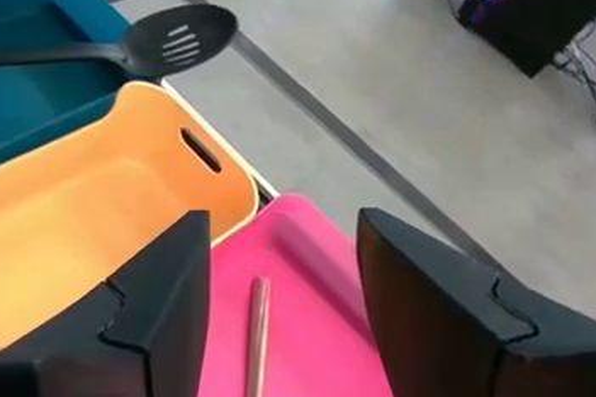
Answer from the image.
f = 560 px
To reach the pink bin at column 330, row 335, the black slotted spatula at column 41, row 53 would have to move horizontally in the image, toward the right.
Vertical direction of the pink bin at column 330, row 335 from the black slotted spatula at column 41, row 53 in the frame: down
